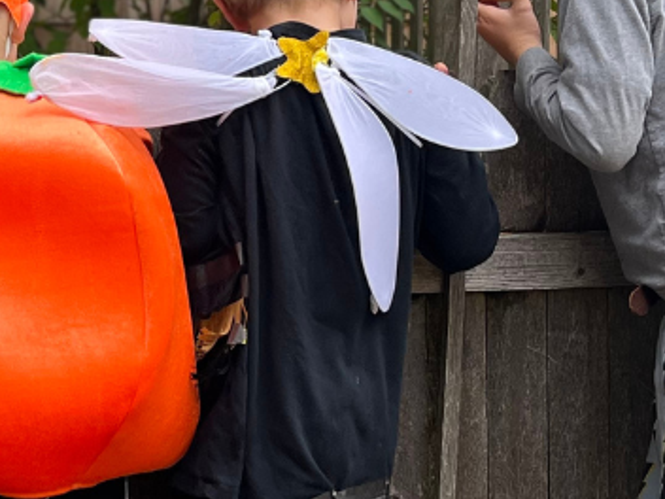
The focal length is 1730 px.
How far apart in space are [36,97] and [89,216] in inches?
8.0

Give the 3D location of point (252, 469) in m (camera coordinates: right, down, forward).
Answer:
(-0.13, 0.35, 2.77)

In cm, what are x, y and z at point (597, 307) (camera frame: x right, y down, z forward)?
(50, 11, 345)

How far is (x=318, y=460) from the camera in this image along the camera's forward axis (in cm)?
278

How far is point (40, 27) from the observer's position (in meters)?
5.29

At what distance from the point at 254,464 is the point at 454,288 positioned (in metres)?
0.69

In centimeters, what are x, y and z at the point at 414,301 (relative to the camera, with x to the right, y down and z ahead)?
(15, 10, 334)

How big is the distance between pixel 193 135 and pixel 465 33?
0.68m

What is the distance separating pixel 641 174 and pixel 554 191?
12.4 inches

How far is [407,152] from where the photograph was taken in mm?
2882

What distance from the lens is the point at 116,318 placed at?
257cm

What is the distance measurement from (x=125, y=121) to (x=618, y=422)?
1.30 m

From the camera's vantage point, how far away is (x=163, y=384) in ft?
8.67

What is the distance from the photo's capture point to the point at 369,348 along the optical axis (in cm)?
287

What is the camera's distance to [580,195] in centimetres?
341

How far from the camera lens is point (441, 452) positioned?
11.0 ft

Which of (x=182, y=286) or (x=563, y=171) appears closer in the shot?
(x=182, y=286)

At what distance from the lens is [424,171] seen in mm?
2909

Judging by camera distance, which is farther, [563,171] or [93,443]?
[563,171]

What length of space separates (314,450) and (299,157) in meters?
0.47
